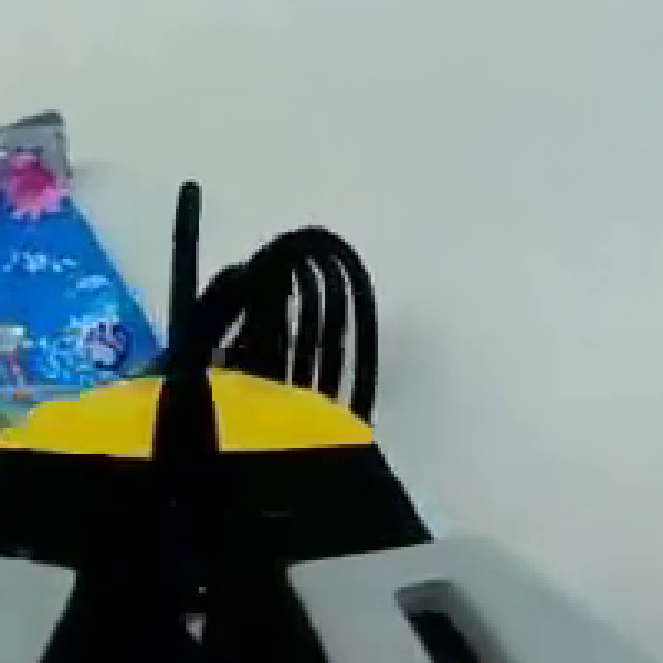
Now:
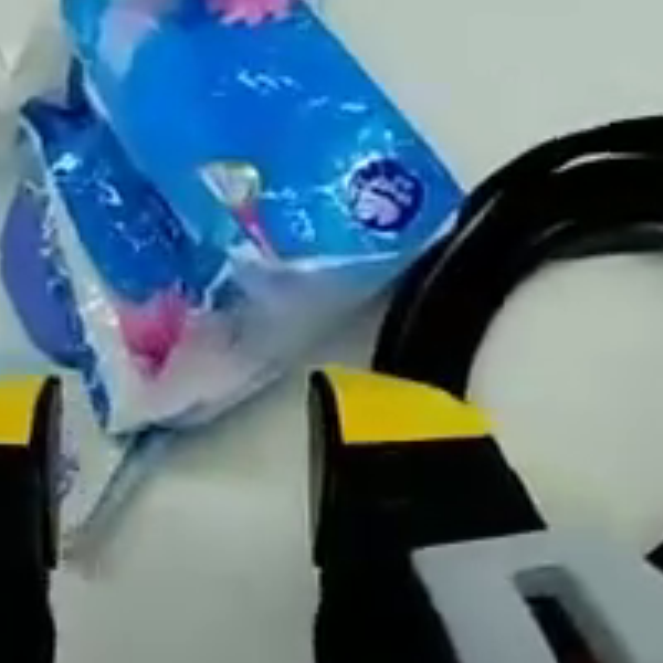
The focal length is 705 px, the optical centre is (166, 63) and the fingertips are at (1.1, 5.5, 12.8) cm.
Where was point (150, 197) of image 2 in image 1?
out of view
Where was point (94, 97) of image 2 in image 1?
out of view
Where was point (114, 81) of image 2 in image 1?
out of view
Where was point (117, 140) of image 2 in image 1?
out of view
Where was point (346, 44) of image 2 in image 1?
[95, 232]
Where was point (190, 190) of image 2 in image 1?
out of view
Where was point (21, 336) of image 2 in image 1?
out of view
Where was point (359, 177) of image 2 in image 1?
[92, 333]
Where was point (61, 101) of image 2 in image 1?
out of view
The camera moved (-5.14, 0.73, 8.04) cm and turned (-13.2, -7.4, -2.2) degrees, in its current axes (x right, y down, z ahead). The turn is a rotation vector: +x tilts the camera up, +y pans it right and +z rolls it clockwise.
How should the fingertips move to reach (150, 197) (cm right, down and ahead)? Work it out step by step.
Match in image 1: out of view, so can't triangulate
Estimated depth ≈ 19.7 cm
Right of the camera = (x − centre x) × depth ÷ focal length = (150 − 166) × 19.7 ÷ 705 = -0.4 cm
Down from the camera = (y − centre y) × depth ÷ focal length = (197 − 63) × 19.7 ÷ 705 = 3.7 cm
From the fingertips = (right, down, depth) − fingertips = (-0.4, 3.7, 19.7) − (1.1, 5.5, 12.8) = (-1.5, -1.8, 6.9) cm
Would the fingertips close on that exact spot? no
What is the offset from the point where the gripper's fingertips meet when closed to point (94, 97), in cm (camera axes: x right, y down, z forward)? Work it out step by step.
Match in image 1: out of view, so can't triangulate
Estimated depth ≈ 20.8 cm
Right of the camera = (x − centre x) × depth ÷ focal length = (94 − 166) × 20.8 ÷ 705 = -2.1 cm
Down from the camera = (y − centre y) × depth ÷ focal length = (97 − 63) × 20.8 ÷ 705 = 1.0 cm
From the fingertips = (right, down, depth) − fingertips = (-2.1, 1.0, 20.8) − (1.1, 5.5, 12.8) = (-3.2, -4.5, 8.0) cm
Would the fingertips close on that exact spot? no
